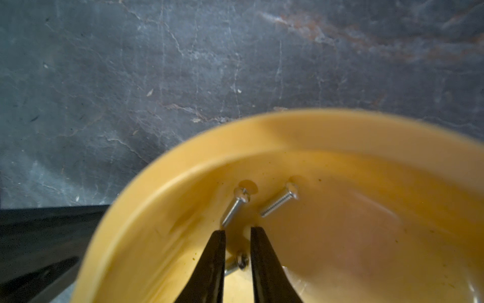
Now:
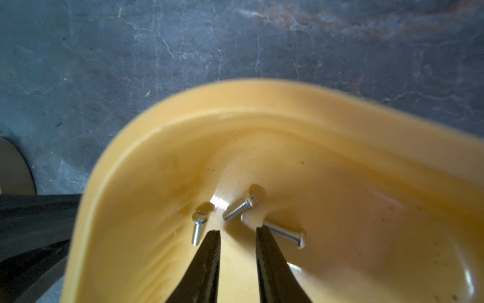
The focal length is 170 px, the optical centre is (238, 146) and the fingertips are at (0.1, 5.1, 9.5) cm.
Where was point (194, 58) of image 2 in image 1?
[207, 60]
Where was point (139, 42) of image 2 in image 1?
[143, 34]
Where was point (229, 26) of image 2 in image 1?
[249, 30]
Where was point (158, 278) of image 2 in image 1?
[155, 301]
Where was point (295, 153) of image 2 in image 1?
[314, 170]
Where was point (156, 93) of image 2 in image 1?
[160, 93]
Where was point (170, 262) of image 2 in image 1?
[166, 284]
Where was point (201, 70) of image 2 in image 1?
[214, 73]
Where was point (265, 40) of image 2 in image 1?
[288, 49]
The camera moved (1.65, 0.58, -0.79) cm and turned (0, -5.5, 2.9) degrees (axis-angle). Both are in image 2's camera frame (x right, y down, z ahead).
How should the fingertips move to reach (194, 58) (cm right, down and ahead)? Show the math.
Same point in image 1: (207, 60)
Lens distortion: small
With the camera's turn undone = (207, 60) rotated by (0, 5.5, -2.9) degrees = (219, 62)
Disparity in x = 219 - 194 = 25 px
Pixels from centre = 219 - 238 = -19 px
Depth = (focal length * move right - pixels from centre * move ahead) / disparity = (170 * 1.65 - (-19) * (-0.79)) / 25 = (280.5 - 15.01) / 25 = 265.49 / 25 = 10.6 cm
Right of the camera: about -2.8 cm
Down from the camera: about -5.1 cm
Offset = (right, down, depth) - fingertips = (-2.8, -5.1, 10.6) - (0.1, 5.1, 9.5) = (-2.9, -10.2, 1.1) cm
Between the fingers? no
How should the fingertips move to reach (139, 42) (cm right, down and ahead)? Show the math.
Same point in image 1: (143, 34)
Lens distortion: small
With the camera's turn undone = (143, 34) rotated by (0, 5.5, -2.9) degrees = (158, 44)
Disparity in x = 158 - 139 = 19 px
Pixels from centre = 158 - 238 = -80 px
Depth = (focal length * move right - pixels from centre * move ahead) / disparity = (170 * 1.65 - (-80) * (-0.79)) / 19 = (280.5 - 63.2) / 19 = 217.3 / 19 = 11.4 cm
Right of the camera: about -6.7 cm
Down from the camera: about -6.5 cm
Offset = (right, down, depth) - fingertips = (-6.7, -6.5, 11.4) - (0.1, 5.1, 9.5) = (-6.8, -11.6, 1.9) cm
Between the fingers? no
